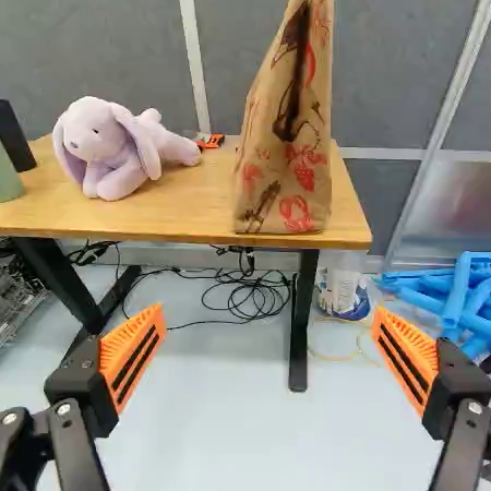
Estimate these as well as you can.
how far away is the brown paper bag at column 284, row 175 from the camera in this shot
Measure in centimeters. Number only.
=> 44.0
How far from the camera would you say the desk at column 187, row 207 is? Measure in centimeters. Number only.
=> 57.2
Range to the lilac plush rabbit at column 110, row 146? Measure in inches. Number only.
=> 21.1
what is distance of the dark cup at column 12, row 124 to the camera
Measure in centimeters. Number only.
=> 63.8
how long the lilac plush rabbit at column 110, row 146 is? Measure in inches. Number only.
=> 10.0
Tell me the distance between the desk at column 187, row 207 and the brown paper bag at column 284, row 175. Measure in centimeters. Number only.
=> 24.9
